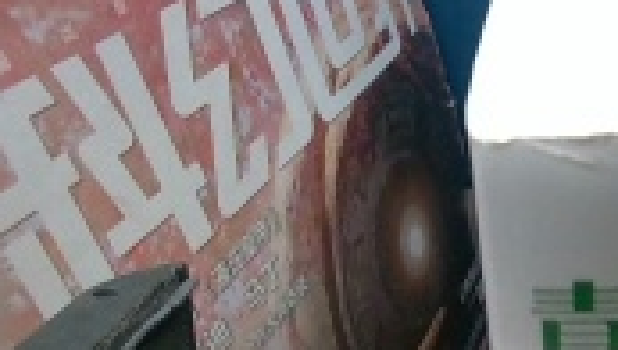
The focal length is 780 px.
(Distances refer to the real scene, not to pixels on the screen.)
From the point at [80, 176] to the point at [187, 80] it is 3.1 cm.
Looking at the point at [80, 176] and the point at [384, 298], the one further back is the point at [384, 298].
The camera sees the point at [505, 258] at a depth of 6.3 cm.
Between the point at [187, 80] and the point at [366, 176], the one that comes first in depth is the point at [187, 80].
